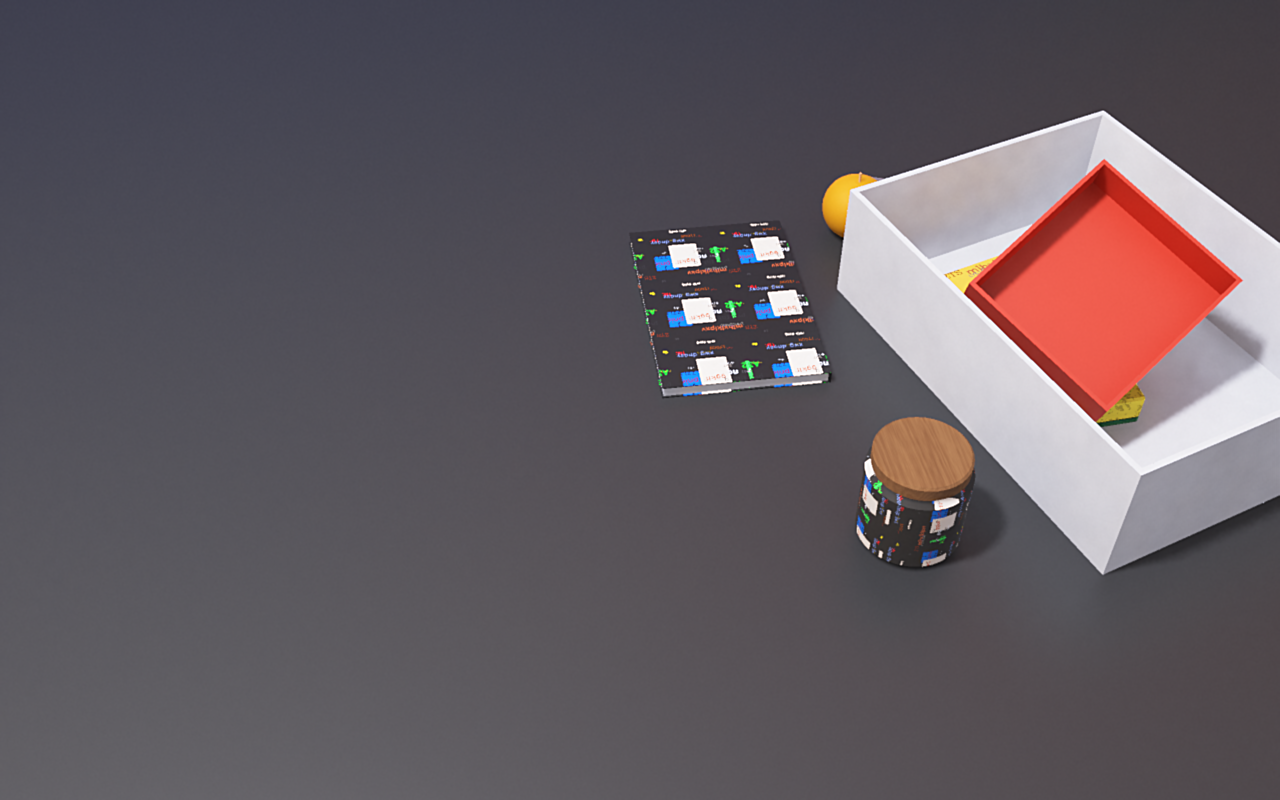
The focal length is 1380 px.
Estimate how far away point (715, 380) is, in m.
1.26
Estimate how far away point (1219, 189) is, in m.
1.49
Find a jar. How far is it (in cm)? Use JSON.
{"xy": [915, 491], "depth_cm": 105.6}
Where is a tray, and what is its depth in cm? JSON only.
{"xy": [1101, 289], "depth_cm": 123.0}
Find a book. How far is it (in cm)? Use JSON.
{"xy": [726, 310], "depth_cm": 132.5}
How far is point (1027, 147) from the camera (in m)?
1.35
